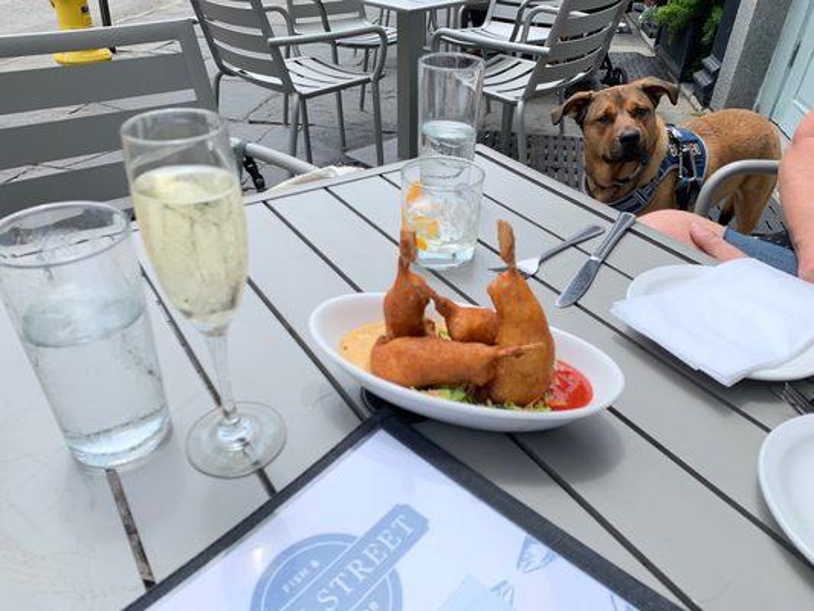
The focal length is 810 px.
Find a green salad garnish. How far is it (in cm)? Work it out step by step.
Pixel: (468, 399)
Opposite edges: (414, 388), (550, 410)
Size in the image = sqrt((550 - 414)^2 + (410 - 388)^2) = 138 px
Real size: about 10.1 cm
Depth = focal length * real size / size in the image = 810 * 10.1 / 138 = 59.3 cm
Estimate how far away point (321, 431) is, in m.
0.617
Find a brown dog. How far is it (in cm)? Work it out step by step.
Pixel: (646, 145)
Opposite edges: (552, 118), (772, 176)
Size in the image = sqrt((772 - 552)^2 + (176 - 118)^2) = 228 px
Real size: about 49.4 cm
Depth = focal length * real size / size in the image = 810 * 49.4 / 228 = 175.5 cm
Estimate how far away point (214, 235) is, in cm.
51.2
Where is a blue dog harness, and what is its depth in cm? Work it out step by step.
Pixel: (674, 159)
Opposite edges: (620, 211), (706, 145)
Size in the image = sqrt((706 - 620)^2 + (211 - 145)^2) = 108 px
Real size: about 22.7 cm
Depth = focal length * real size / size in the image = 810 * 22.7 / 108 = 170.2 cm
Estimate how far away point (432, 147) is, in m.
0.973
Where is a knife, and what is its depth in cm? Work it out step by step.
Pixel: (594, 261)
Opposite edges: (562, 306), (629, 213)
Size in the image = sqrt((629 - 562)^2 + (306 - 213)^2) = 115 px
Real size: about 11.4 cm
Depth = focal length * real size / size in the image = 810 * 11.4 / 115 = 80.3 cm
